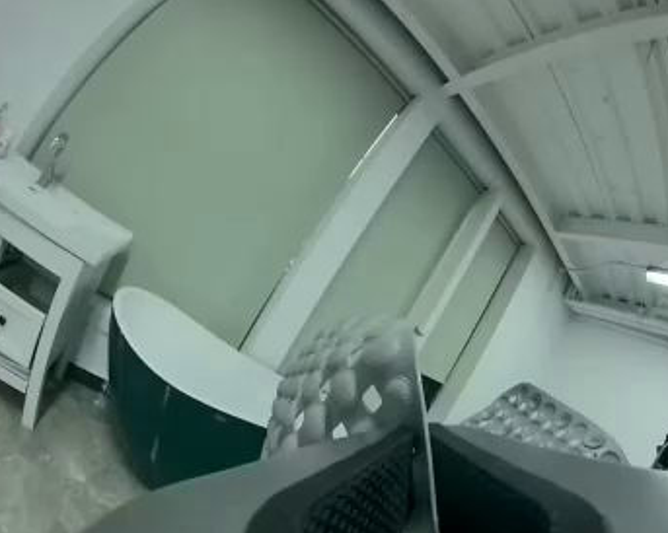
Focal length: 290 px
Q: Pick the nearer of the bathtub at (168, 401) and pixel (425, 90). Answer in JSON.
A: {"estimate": "bathtub at (168, 401)"}
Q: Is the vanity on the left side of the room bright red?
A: No, it's white.
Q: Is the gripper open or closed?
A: The gripper looks closed, with its two jaws together around a thin sheet.
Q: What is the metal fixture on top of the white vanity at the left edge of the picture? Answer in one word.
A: Faucet
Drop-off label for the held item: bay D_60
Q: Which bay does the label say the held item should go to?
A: Bay D_60
